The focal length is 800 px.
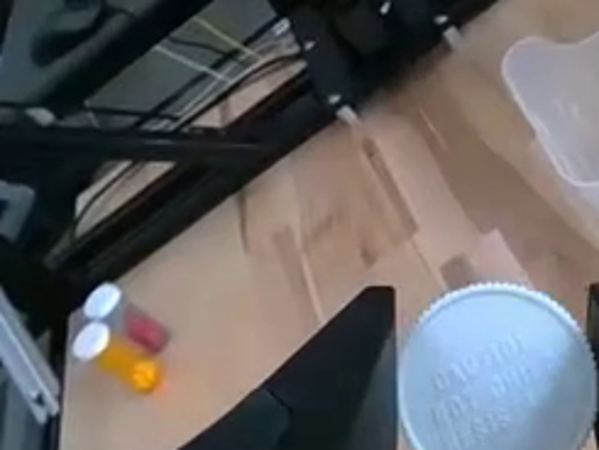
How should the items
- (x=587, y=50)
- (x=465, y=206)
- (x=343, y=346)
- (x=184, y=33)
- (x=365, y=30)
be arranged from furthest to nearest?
1. (x=184, y=33)
2. (x=365, y=30)
3. (x=465, y=206)
4. (x=587, y=50)
5. (x=343, y=346)

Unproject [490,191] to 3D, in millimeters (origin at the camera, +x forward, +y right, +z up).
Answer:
(491, 122, 21)

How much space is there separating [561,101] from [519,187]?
59 millimetres

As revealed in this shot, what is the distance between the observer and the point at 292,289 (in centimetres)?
55.7

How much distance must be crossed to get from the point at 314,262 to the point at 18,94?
0.602m

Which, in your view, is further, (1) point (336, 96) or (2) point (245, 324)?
(1) point (336, 96)

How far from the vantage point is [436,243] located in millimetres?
495

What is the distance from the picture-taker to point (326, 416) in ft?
0.230

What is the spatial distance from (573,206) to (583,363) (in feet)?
1.215

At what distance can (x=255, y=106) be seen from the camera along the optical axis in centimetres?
70.2

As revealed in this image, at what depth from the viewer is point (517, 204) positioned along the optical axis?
46.8 centimetres

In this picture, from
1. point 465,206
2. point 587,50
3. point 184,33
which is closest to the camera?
point 587,50

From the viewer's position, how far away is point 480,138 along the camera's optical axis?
52.8cm

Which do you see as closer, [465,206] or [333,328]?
[333,328]

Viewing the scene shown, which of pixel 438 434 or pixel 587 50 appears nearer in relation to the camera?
pixel 438 434

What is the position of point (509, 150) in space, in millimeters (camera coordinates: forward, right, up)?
(501, 137, 49)

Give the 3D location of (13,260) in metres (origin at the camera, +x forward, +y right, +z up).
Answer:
(0.691, -0.228, -0.027)

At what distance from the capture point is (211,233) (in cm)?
66.7

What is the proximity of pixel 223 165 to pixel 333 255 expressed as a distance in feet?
0.547

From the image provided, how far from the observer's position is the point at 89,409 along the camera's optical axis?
621 millimetres

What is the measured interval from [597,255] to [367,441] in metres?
0.365

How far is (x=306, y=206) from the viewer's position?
60.7 cm

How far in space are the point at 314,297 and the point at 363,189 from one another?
0.092 m
